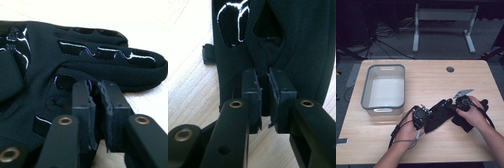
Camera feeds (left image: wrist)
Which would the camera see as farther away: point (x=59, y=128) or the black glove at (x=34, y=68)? The black glove at (x=34, y=68), I'd say.
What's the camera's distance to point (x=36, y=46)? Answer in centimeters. Around 9.6 centimeters.
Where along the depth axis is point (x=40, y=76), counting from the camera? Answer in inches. I'd estimate 3.5 inches.
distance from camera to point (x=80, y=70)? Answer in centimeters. Around 9.5 centimeters.
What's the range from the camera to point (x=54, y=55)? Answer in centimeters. Close to 9.4 centimeters.
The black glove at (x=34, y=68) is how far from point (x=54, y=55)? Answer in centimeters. Approximately 1.3 centimeters.
